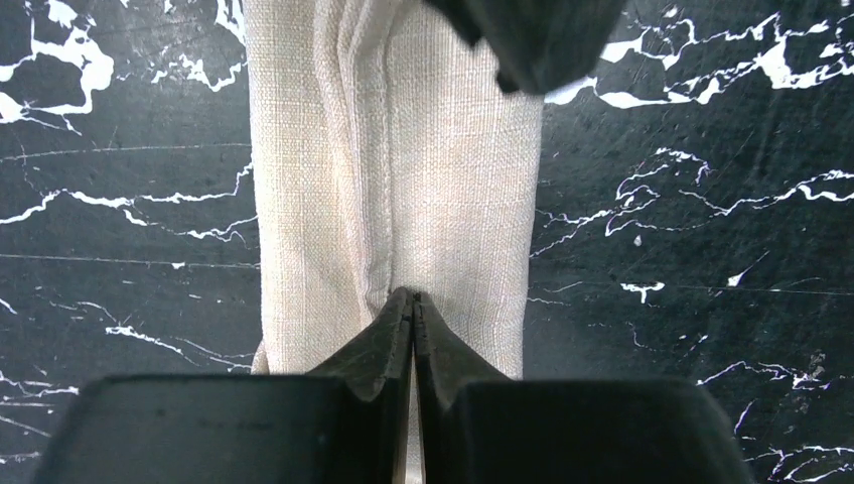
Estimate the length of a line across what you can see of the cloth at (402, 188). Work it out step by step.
Real size ≈ 8.4 cm
Opposite edges: (255, 188), (535, 188)
Size in pixels = 535 − 255 = 280 px
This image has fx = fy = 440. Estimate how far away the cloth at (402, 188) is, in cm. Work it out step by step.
Depth = focal length × real size / size in pixels = 440 × 8.4 / 280 = 13.2 cm
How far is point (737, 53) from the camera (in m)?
0.13
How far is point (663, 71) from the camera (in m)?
0.13
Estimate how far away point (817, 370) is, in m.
0.18
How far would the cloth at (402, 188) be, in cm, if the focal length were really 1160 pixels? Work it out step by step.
Depth = focal length × real size / size in pixels = 1160 × 8.4 / 280 = 34.8 cm
